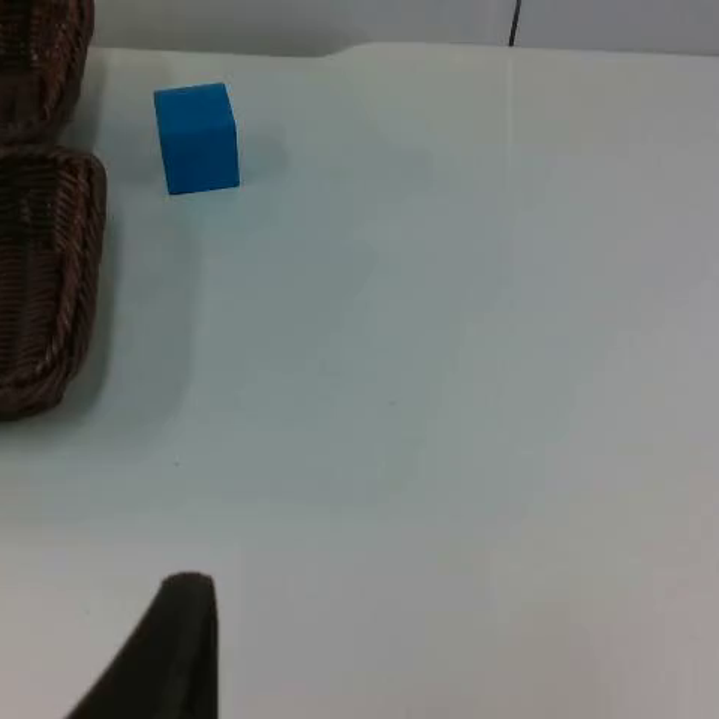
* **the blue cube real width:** 50 mm
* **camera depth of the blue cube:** 584 mm
